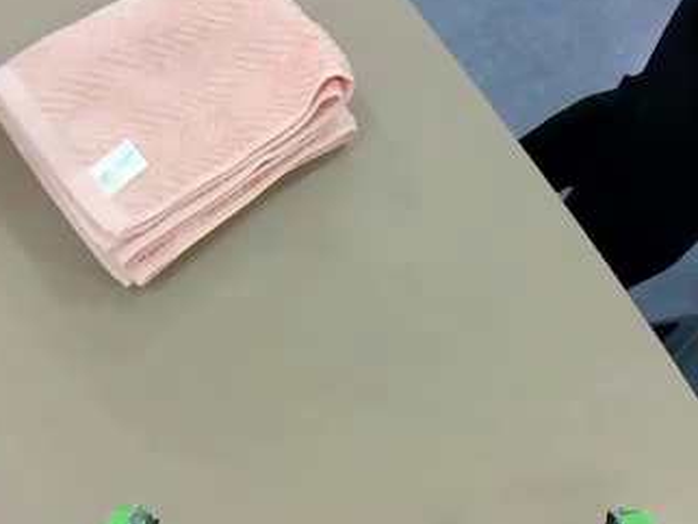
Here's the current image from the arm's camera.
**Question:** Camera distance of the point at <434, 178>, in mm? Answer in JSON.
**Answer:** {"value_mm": 687}

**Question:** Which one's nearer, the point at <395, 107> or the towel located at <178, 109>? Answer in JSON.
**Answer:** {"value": "towel located at <178, 109>"}

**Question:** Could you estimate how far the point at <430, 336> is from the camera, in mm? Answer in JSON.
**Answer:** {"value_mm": 640}

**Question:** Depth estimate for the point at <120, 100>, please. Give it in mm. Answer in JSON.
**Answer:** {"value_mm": 565}

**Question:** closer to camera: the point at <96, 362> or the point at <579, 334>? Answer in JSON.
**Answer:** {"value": "point at <96, 362>"}

